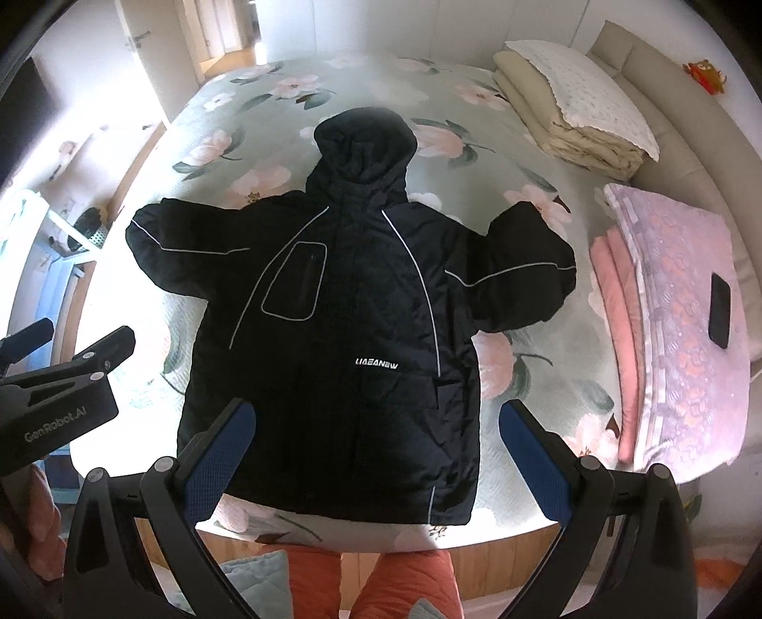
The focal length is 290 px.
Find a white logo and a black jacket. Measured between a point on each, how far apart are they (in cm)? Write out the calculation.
White logo: pixel (358, 362), depth ≈ 51.7 cm
Black jacket: pixel (350, 297), depth ≈ 56.1 cm
Gap across the image ≈ 11.9 cm
Depth gap = 56.1 − 51.7 = 4.4 cm
Total distance = √(gap across the image² + depth gap²) = √(11.9² + 4.4²) = 12.7 cm
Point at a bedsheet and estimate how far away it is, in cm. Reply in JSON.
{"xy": [239, 144], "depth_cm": 73.3}
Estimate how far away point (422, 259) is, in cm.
59.6
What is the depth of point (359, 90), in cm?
86.5
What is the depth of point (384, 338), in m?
0.536
